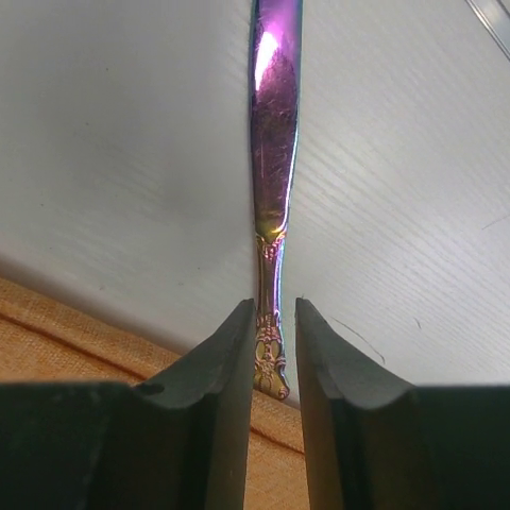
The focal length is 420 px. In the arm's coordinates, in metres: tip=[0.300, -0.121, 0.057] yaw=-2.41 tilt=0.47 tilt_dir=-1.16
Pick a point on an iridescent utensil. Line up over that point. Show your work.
Iridescent utensil: pixel (277, 18)
Going straight down, the gripper lands at: (260, 262)
Error right in the image ≈ 0.008 m
Error up in the image ≈ 0.095 m
Image right, in the arm's axes = (cos(yaw), sin(yaw)) = (cos(-2.41), sin(-2.41)) = (-0.744, -0.668)
Image up, in the arm's axes = (-sin(yaw), cos(yaw)) = (0.668, -0.744)
Move = error right × image right + error up × image up = 0.008 × (-0.744, -0.668) + 0.095 × (0.668, -0.744) = (0.058, -0.076) m
Target = tip + move = (0.300, -0.121) + (0.058, -0.076) = (0.358, -0.197) m
Length of the move = √(0.058² + (-0.076)²) = 0.096 m
Lined up before moving (within 0.02 m)? 0.096 ≥ 0.02, so no
